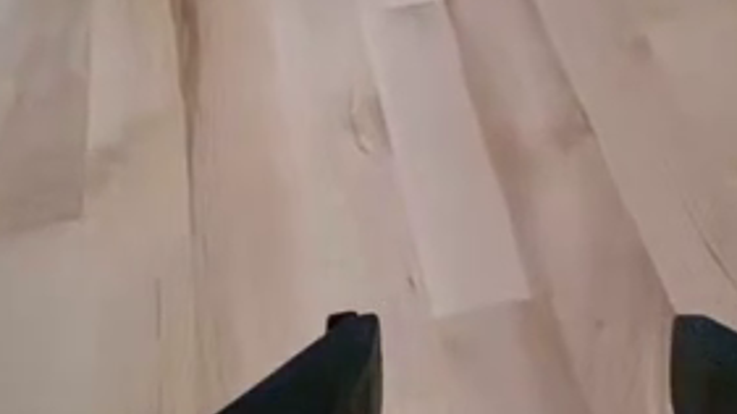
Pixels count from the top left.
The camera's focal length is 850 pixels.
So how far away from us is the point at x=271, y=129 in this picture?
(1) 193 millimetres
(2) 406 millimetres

(2) 406 millimetres

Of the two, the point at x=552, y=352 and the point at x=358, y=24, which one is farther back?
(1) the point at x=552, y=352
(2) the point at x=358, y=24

(2) the point at x=358, y=24

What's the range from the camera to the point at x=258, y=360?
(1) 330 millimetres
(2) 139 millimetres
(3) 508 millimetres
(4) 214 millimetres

(1) 330 millimetres

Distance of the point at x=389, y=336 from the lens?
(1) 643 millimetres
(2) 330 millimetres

(2) 330 millimetres

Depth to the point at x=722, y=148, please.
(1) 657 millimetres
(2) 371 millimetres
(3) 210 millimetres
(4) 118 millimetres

(2) 371 millimetres

